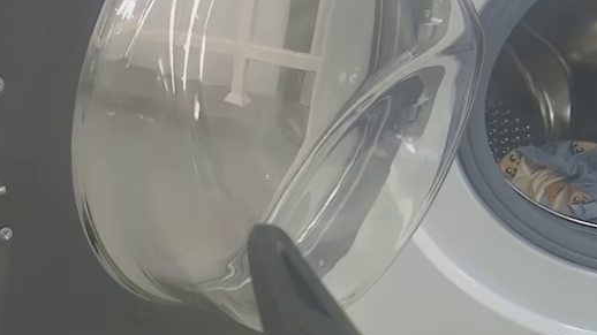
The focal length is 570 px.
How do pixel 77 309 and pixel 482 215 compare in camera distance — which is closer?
pixel 77 309

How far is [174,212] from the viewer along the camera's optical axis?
12.38 inches

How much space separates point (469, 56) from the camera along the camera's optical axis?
419 millimetres

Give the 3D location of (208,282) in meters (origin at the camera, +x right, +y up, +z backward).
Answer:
(-0.054, -0.071, -0.340)

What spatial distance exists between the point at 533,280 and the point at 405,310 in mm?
131

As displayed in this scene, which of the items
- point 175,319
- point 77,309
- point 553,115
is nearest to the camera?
point 77,309

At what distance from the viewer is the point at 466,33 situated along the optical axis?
0.411 m

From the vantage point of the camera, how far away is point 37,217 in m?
0.260

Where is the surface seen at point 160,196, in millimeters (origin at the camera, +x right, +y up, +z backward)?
(-75, -17, -306)

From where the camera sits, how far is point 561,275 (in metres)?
0.646

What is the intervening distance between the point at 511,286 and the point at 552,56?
1.325 ft

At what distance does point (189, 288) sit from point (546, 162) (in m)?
0.560

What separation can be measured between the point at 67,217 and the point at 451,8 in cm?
28.2

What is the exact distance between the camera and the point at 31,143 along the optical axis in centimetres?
24.4

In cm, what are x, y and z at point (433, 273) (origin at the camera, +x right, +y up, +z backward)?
(14.1, -11.6, -65.8)

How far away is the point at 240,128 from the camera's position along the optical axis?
0.327m

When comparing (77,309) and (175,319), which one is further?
(175,319)

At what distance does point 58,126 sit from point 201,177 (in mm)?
91

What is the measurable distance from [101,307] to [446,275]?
0.430 meters

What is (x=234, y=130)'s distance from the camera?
32.4 centimetres

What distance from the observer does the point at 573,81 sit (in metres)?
0.917

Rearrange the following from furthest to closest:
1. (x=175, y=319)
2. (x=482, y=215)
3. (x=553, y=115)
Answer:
(x=553, y=115) > (x=482, y=215) > (x=175, y=319)

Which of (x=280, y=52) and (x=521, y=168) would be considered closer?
(x=280, y=52)
